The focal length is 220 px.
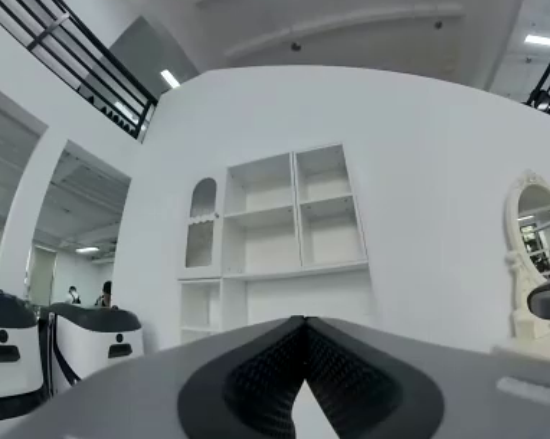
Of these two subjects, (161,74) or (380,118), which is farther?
(161,74)

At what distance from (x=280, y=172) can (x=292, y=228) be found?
35.0 centimetres

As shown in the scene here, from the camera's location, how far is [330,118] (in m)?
1.390

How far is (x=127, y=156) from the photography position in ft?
6.665

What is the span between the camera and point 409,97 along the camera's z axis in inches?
48.29

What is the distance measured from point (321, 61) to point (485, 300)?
16.292 feet

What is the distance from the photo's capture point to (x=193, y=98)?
2156mm

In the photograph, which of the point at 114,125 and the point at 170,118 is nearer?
the point at 114,125

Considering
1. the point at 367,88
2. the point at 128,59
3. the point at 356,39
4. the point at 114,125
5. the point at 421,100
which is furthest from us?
the point at 356,39

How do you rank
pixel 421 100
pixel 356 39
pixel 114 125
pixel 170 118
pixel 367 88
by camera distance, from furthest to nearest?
1. pixel 356 39
2. pixel 170 118
3. pixel 114 125
4. pixel 367 88
5. pixel 421 100

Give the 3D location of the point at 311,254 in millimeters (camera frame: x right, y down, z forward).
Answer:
(185, 178, 1084)

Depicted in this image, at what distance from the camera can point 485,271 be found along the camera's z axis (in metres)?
0.772

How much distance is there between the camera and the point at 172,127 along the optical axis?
210.2 centimetres

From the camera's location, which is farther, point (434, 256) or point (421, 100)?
point (421, 100)

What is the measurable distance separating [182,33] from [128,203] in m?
3.041

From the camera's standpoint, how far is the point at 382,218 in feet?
3.481

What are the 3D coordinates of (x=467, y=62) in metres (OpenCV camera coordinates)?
(4.254, -3.630, 3.097)

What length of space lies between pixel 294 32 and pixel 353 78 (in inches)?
130.15

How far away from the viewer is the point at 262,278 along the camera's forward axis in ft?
3.662

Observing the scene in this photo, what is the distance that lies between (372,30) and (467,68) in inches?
99.27

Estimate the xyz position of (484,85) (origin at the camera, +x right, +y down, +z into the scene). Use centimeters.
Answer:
(478.1, -317.6, 315.6)

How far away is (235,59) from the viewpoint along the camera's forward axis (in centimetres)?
407.0

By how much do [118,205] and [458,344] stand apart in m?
3.940
